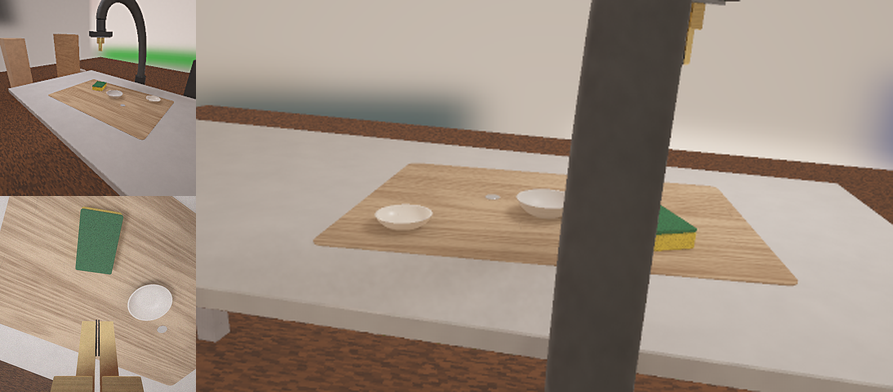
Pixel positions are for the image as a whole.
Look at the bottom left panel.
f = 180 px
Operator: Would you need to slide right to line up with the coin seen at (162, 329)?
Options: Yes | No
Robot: Yes
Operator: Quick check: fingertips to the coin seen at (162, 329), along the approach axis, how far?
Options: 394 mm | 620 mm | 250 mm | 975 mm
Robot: 250 mm
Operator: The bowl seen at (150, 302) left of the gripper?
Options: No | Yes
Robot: No
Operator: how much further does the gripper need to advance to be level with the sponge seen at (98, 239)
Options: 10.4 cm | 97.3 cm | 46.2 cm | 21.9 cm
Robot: 21.9 cm
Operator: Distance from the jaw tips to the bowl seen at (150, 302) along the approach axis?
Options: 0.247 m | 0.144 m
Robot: 0.247 m
